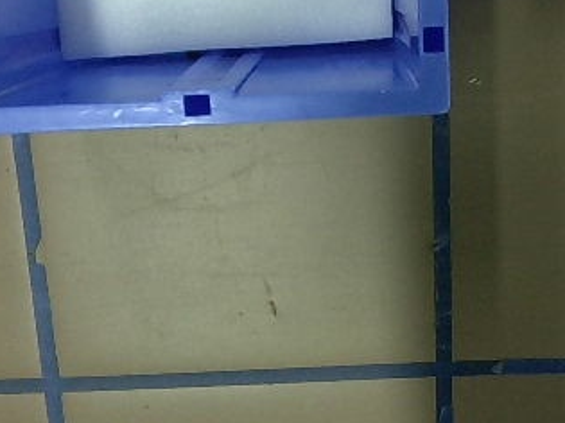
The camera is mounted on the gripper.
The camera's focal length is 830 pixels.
The scene depth at pixel (521, 155) is 47 cm.
The distance between the lens and pixel (113, 169) is 49 cm.
Along the camera's viewing axis, pixel (262, 38) is 42 cm out.
Measured in 3D, the distance from pixel (153, 40) to pixel (298, 334) is 20 cm.
Pixel (99, 210) appears at a camera distance of 50 cm.
The z-distance from the camera to pixel (153, 40) is 43 cm.
Pixel (442, 266) sits 49 cm from the camera.
Pixel (113, 169) and pixel (521, 155) sit about 23 cm from each other.
